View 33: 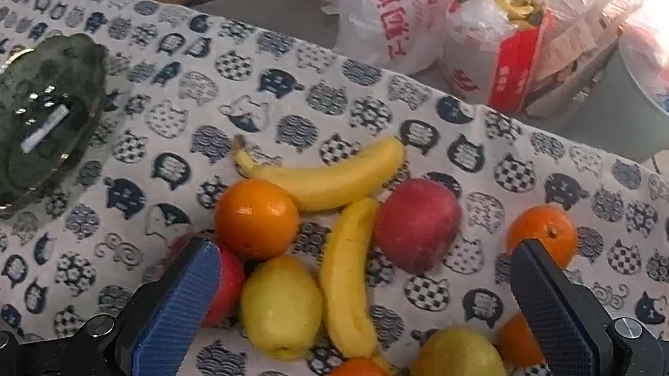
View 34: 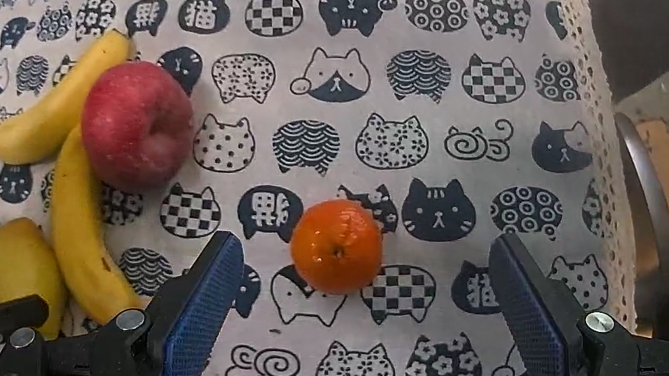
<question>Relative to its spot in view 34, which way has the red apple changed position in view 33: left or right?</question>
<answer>right</answer>
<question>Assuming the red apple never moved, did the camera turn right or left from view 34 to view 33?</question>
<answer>left</answer>
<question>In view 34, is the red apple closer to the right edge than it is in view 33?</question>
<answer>no</answer>
